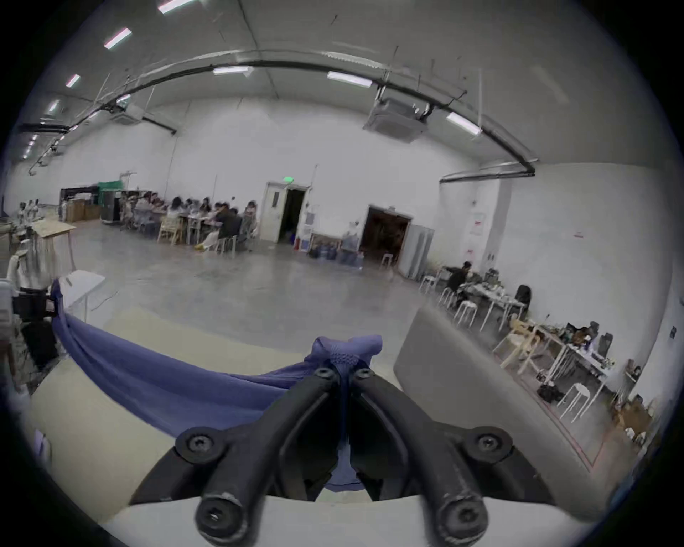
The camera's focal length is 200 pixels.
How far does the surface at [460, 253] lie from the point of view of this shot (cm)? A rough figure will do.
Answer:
Somewhere near 717 cm.
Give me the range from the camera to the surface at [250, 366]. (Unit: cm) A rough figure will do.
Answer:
96 cm.
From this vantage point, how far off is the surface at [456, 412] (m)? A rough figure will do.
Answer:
It's roughly 0.59 m from the lens.
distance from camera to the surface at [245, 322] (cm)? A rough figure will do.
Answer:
215 cm, roughly.
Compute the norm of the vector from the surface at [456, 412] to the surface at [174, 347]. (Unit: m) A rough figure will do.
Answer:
My estimate is 1.44 m.
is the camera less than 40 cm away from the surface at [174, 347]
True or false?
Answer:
false
